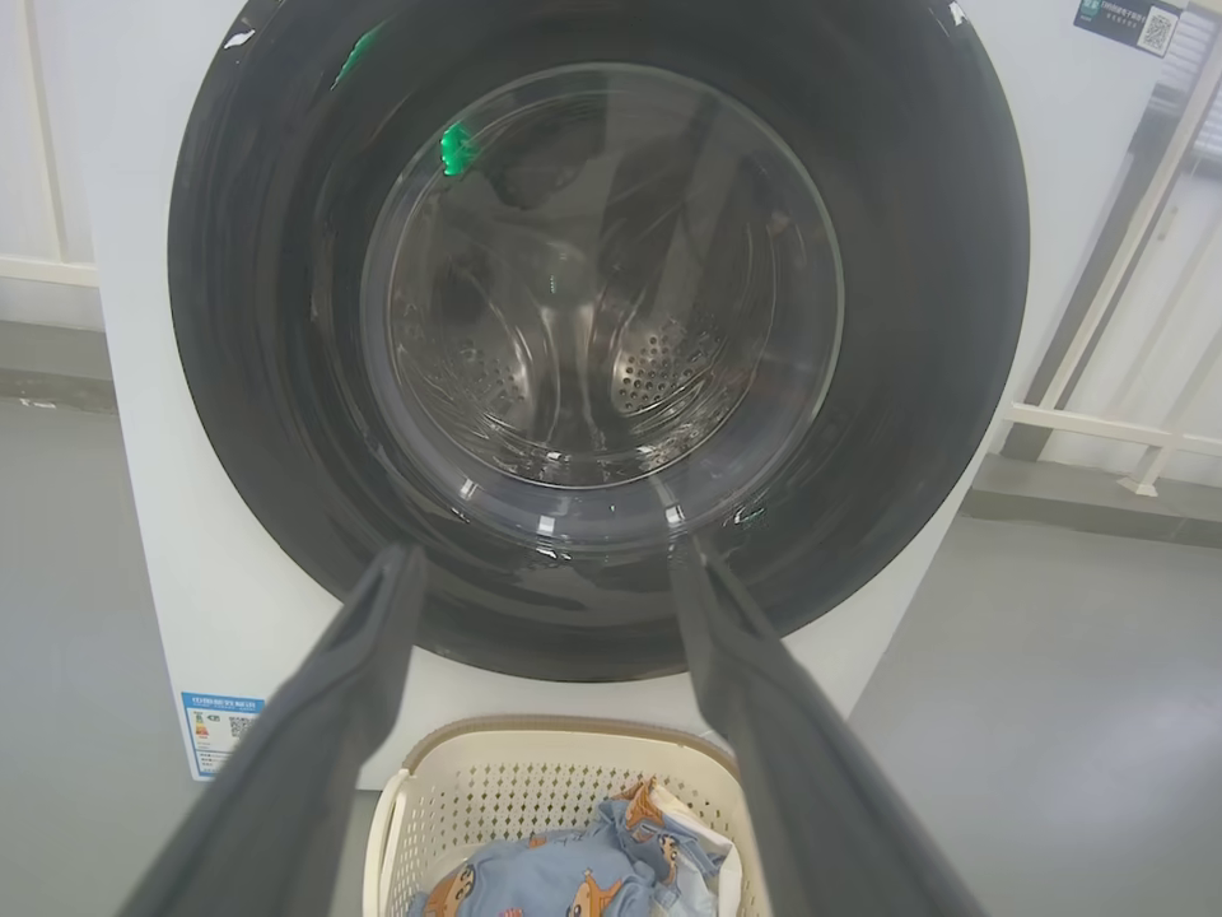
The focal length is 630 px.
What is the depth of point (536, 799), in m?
0.531
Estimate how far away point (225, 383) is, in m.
0.353
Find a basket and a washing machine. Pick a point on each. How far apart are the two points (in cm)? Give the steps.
Basket: pixel (505, 778), depth: about 52.0 cm
Washing machine: pixel (579, 265), depth: about 39.8 cm
Difference across the image: about 39.4 cm
Depth difference = 52.0 - 39.8 = 12.2 cm
Total distance = sqrt(difference across the image^2 + depth difference^2) = sqrt(39.4^2 + 12.2^2) = 41.2 cm
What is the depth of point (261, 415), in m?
0.365
